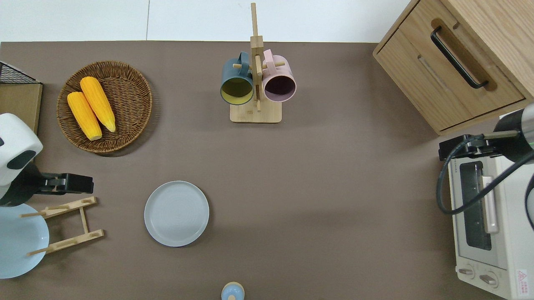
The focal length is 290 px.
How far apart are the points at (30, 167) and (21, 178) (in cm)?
2.6
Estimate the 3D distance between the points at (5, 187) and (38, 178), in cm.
6.0
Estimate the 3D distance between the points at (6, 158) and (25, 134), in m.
0.036
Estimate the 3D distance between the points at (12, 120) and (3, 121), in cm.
1.0
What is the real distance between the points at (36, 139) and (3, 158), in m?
0.039
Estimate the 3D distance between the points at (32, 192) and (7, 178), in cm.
6.5
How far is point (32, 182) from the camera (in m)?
0.418
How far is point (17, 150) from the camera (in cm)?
35.9
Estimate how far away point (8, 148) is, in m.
0.356
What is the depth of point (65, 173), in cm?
44.6
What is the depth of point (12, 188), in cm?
38.8
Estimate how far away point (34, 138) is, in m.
0.372
